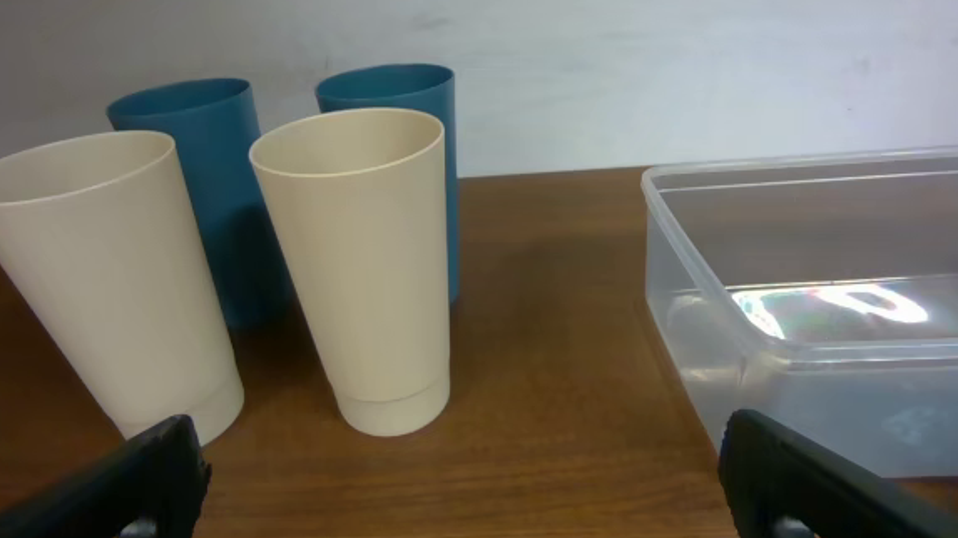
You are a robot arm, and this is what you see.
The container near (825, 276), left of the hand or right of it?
right
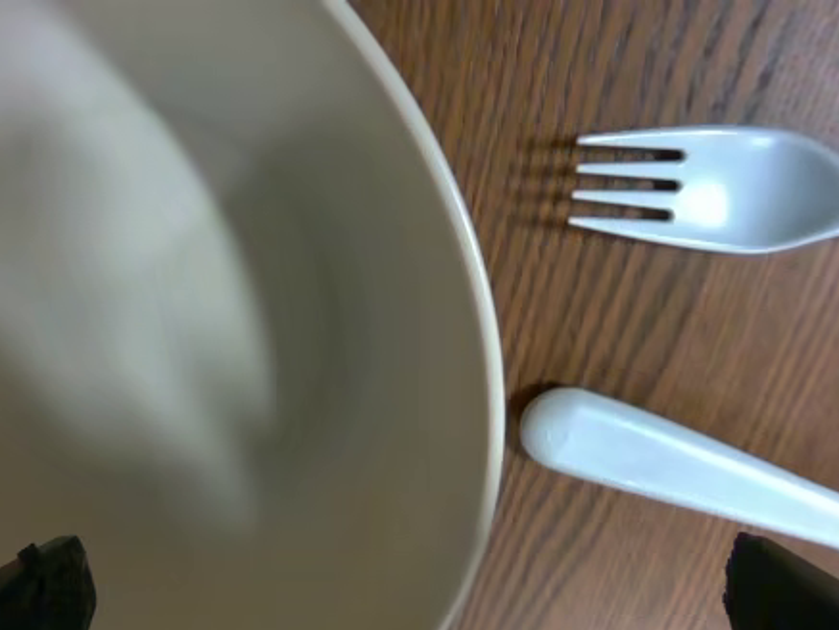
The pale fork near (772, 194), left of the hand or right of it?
right
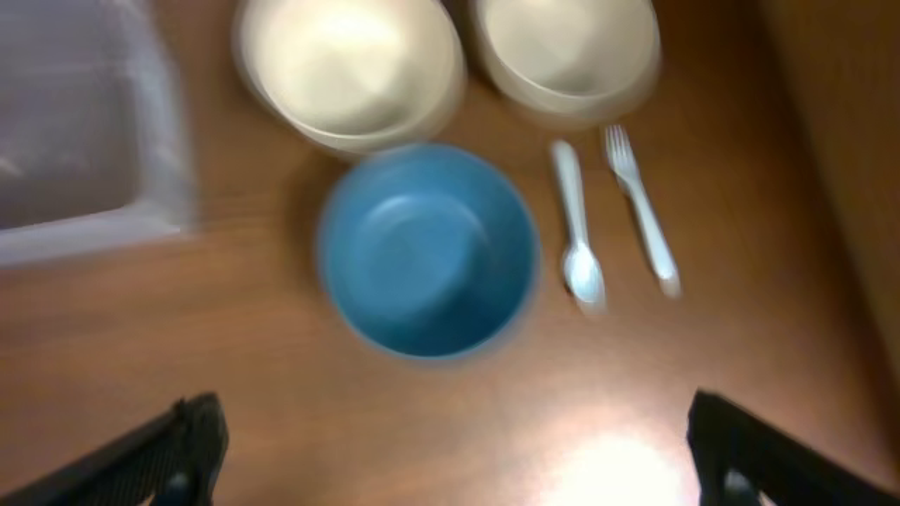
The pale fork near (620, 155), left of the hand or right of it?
right
